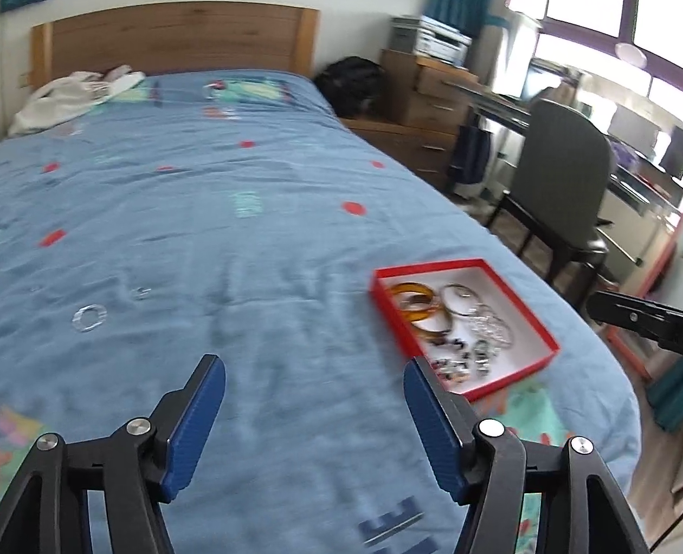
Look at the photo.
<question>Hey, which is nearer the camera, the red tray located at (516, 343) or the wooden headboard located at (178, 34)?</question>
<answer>red tray</answer>
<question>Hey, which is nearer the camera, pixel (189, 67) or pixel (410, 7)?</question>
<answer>pixel (189, 67)</answer>
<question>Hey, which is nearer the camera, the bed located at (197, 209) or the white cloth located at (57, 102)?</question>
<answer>bed</answer>
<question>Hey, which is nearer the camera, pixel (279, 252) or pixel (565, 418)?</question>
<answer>pixel (565, 418)</answer>
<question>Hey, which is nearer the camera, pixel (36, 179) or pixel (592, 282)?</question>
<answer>pixel (36, 179)</answer>
